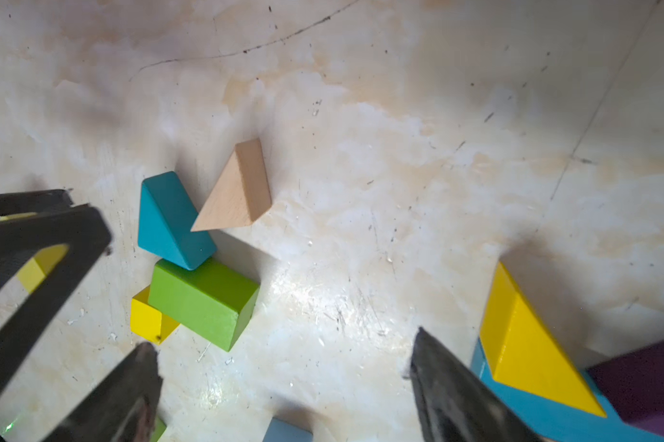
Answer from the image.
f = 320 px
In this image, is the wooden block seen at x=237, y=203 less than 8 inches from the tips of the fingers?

yes

